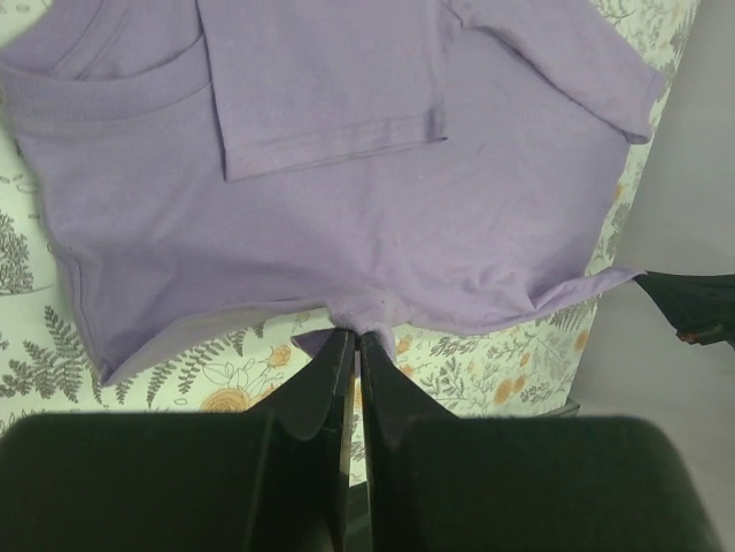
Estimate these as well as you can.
From where the picture was taken, the surface at (353, 76) is about 12.2 inches away.
The nearer to the camera, of the surface at (74, 122) and the surface at (458, 225), is the surface at (74, 122).
The surface at (672, 133) appears at a camera distance of 26.7 inches.
Comparing the surface at (495, 93) with the surface at (71, 299), the object at greater depth is the surface at (495, 93).
The surface at (389, 144) has a depth from the camera of 13.6 inches.
The estimated distance from the surface at (672, 133) to the surface at (389, 144) is 22.7 inches.
